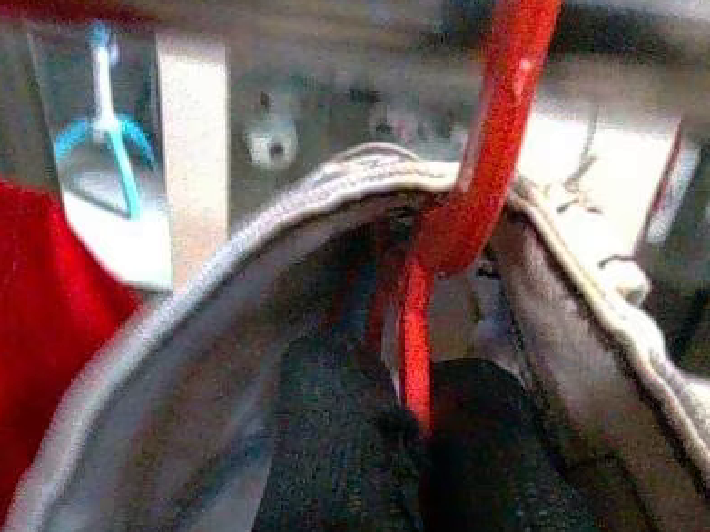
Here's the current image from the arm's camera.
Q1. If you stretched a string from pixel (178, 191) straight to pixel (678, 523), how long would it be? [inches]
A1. 25.4

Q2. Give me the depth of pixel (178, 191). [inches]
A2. 26.8

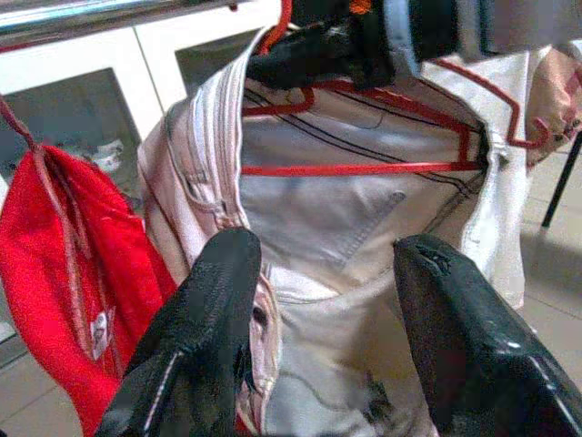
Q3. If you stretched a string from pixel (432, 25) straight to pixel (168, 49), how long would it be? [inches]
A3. 26.1

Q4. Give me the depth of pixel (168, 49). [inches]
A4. 28.7

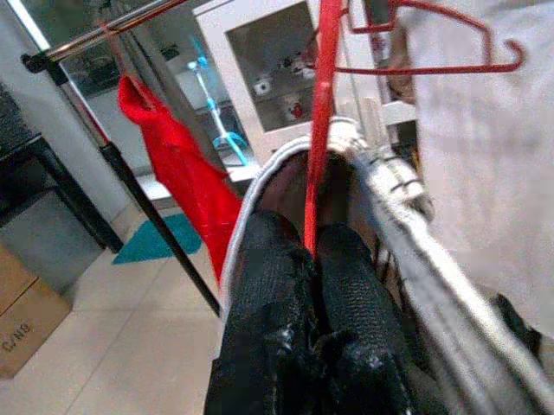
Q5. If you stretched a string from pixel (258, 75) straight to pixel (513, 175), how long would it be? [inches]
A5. 29.8

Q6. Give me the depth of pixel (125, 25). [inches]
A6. 19.6

